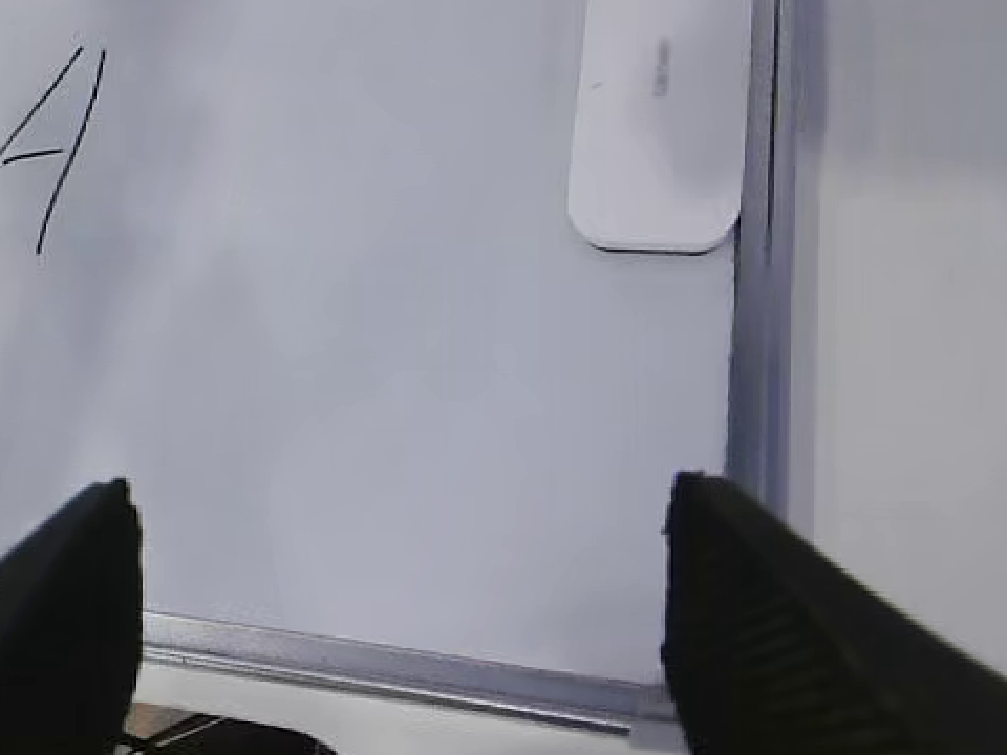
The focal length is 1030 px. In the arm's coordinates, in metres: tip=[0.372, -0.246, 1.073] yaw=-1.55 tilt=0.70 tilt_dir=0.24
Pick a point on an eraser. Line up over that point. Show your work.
Eraser: at (661, 89)
Where the gripper would land: (517, 579)
Offset right in the image ~ 0.061 m
Offset up in the image ~ 0.175 m
Image right, in the arm's axes = (cos(yaw), sin(yaw)) = (cos(-1.55), sin(-1.55)) = (0.021, -1.000)
Image up, in the arm's axes = (-sin(yaw), cos(yaw)) = (1.000, 0.021)
Move = offset right * image right + offset up * image up = 0.061 * (0.021, -1.000) + 0.175 * (1.000, 0.021) = (0.176, -0.057) m
Goal = tip + move = (0.372, -0.246) + (0.176, -0.057) = (0.548, -0.303) m
Distance to move = sqrt(0.176**2 + (-0.057)**2) = 0.185 m
Lined up to begin with (within 0.02 m)? 0.185 >= 0.02, so no
